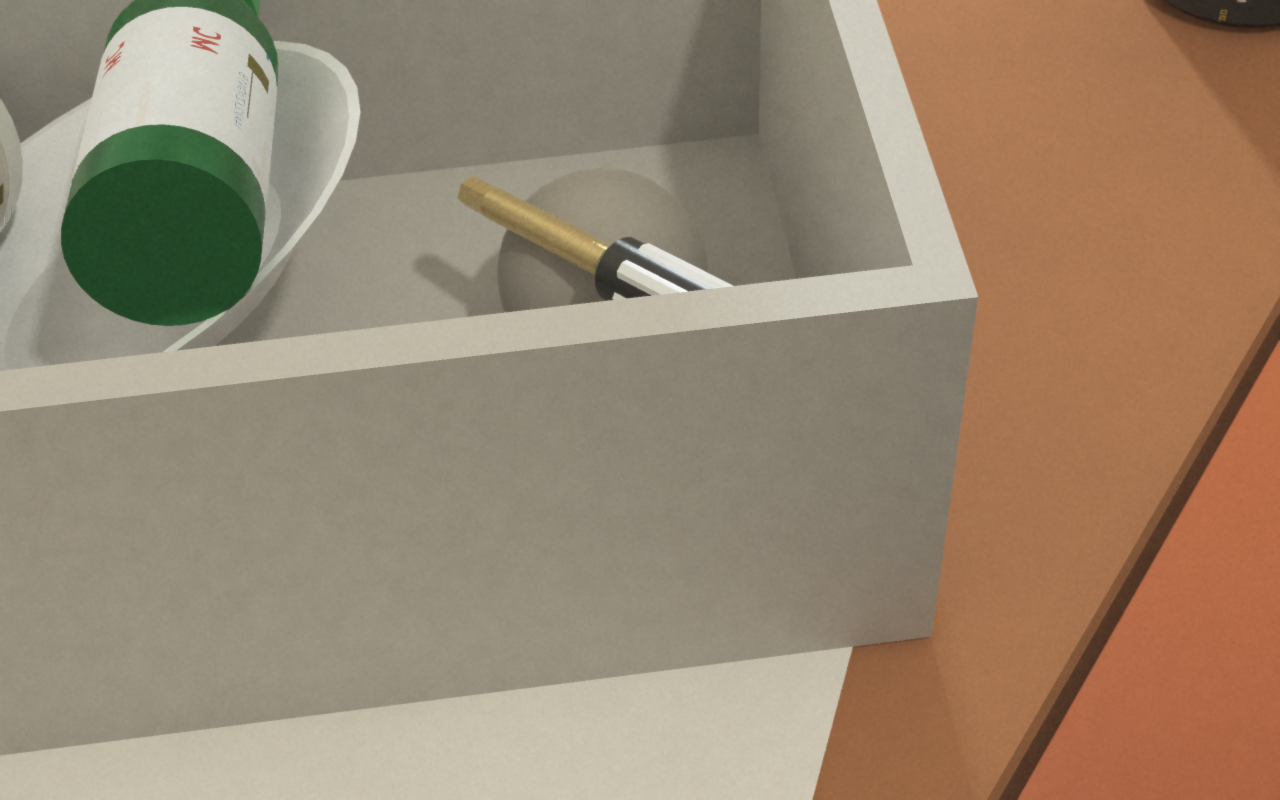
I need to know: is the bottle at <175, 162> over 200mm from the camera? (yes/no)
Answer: Yes.
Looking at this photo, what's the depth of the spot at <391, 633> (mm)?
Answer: I'd say 462mm.
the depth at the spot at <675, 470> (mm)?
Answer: About 431mm.
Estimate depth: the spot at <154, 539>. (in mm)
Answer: Approximately 426mm.
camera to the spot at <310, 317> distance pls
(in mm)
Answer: Around 568mm.
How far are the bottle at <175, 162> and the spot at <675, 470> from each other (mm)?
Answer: The distance is about 125mm.
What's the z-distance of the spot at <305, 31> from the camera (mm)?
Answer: Roughly 564mm.
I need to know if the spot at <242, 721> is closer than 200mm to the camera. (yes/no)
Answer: No.
